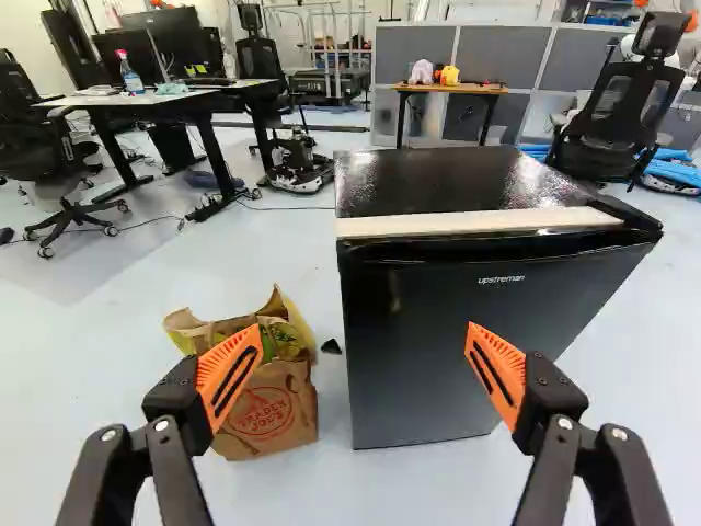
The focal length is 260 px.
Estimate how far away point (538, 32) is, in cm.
220.9
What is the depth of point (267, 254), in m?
1.566
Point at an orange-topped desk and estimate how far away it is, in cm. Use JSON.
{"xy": [470, 88], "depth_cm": 230.2}
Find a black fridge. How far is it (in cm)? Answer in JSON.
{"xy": [422, 352], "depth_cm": 46.9}
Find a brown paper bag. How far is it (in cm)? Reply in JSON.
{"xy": [272, 412], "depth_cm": 73.8}
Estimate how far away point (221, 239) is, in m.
1.693
